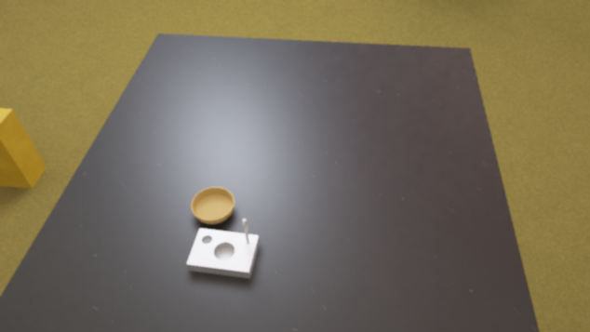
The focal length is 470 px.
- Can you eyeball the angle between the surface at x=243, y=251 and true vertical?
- Approx. 90°
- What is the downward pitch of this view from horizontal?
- Approx. 46°
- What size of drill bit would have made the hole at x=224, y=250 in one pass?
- Approx. 3 centimeters
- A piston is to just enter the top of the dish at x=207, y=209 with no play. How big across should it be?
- Approx. 7 centimeters
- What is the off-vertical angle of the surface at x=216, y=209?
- Approx. 90°
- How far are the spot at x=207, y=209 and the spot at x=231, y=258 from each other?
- Approx. 11 centimeters
